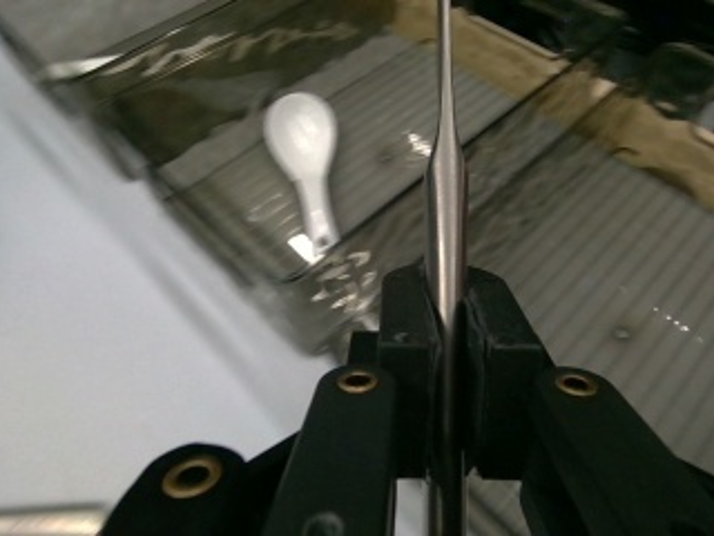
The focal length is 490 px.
Along the camera's viewing axis, the spot at pixel (407,353) is 0.075 metres out.
The depth of the white spoon near (302,139) is 0.311 metres.
The 3D distance between the white spoon near (302,139) and the spot at pixel (56,150) comes to 0.175 metres.
